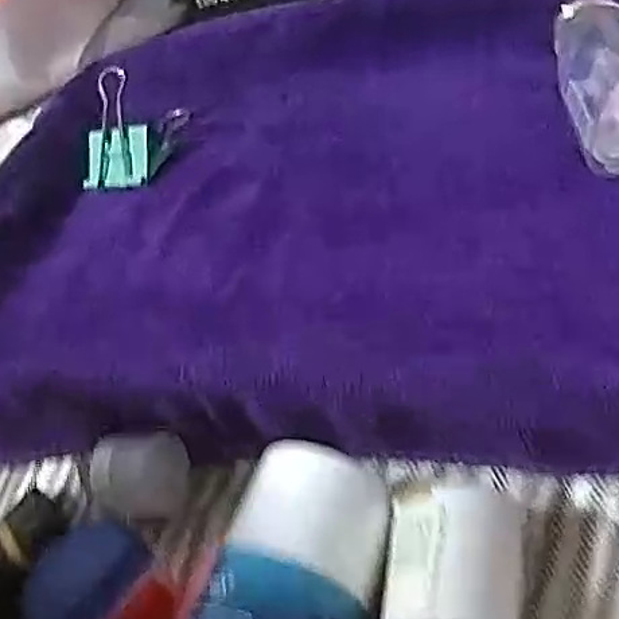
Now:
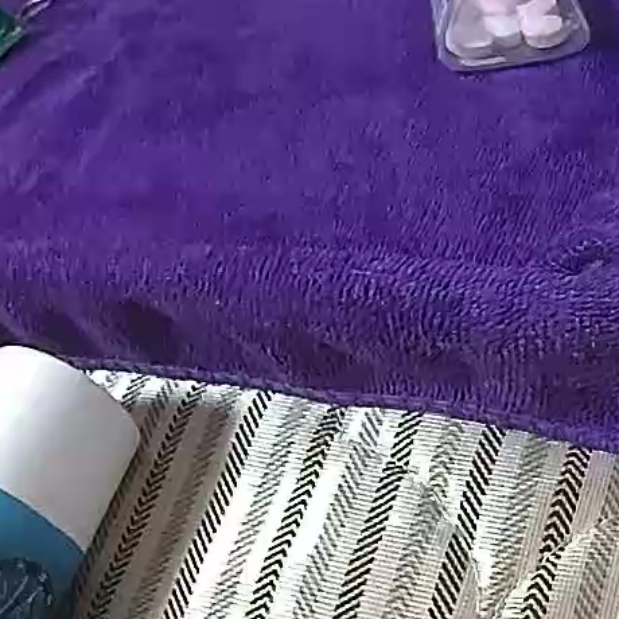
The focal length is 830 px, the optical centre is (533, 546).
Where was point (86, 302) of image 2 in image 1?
[345, 403]
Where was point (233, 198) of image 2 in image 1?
[433, 303]
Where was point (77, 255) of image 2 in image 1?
[337, 365]
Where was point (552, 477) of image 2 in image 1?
out of view
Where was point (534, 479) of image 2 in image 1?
out of view
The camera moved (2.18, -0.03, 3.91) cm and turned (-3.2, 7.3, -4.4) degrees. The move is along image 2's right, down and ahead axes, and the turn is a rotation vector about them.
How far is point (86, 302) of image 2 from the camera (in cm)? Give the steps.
Match in image 1: (345, 403)
Lens distortion: too large to triangulate
Estimated depth: about 13.2 cm
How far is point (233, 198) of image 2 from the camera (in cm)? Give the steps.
Match in image 1: (433, 303)
Lens distortion: too large to triangulate
Estimated depth: about 17.9 cm
